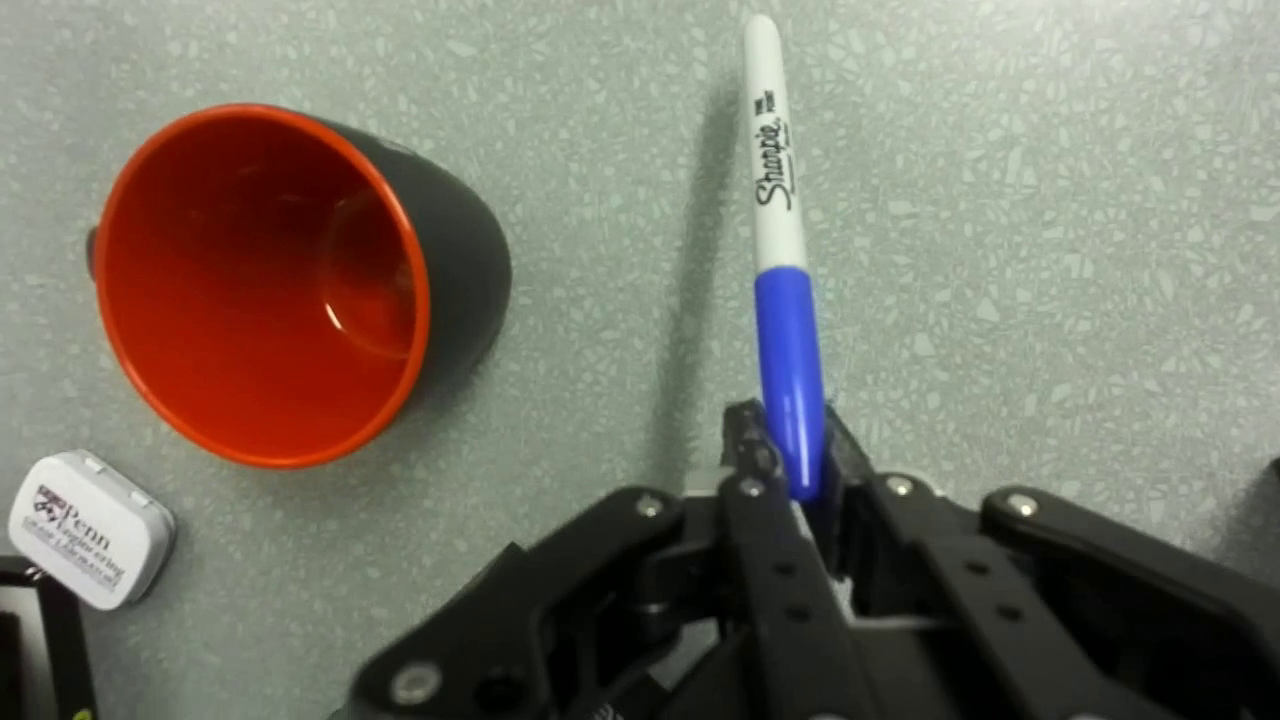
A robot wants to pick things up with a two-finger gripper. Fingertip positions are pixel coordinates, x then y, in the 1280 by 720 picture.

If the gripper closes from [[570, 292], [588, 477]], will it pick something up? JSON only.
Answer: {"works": false, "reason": "misses"}

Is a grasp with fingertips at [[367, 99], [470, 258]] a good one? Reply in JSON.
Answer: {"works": false, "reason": "finger_hits_object"}

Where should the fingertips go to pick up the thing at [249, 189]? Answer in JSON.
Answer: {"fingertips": [[390, 458], [434, 131]]}

